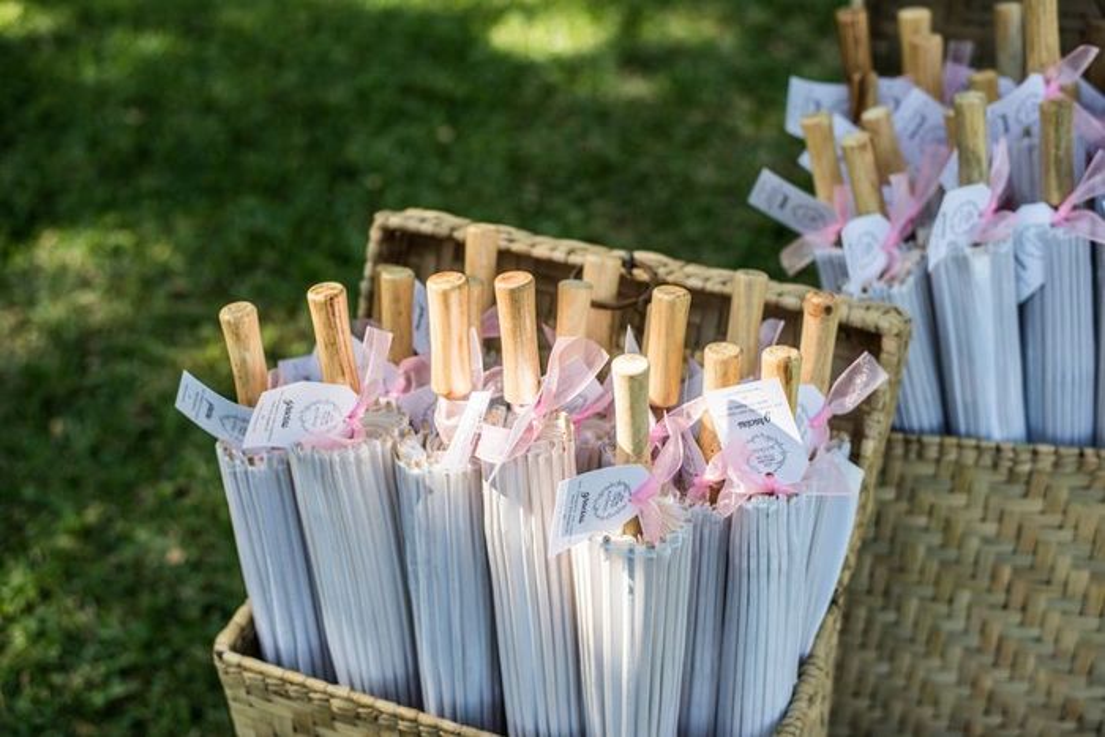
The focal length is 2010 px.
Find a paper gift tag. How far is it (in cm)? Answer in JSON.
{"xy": [297, 414], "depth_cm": 136.9}
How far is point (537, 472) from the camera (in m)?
1.332
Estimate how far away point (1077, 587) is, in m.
1.596
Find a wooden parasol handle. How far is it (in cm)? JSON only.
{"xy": [518, 336], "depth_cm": 134.0}
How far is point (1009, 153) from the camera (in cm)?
160.7
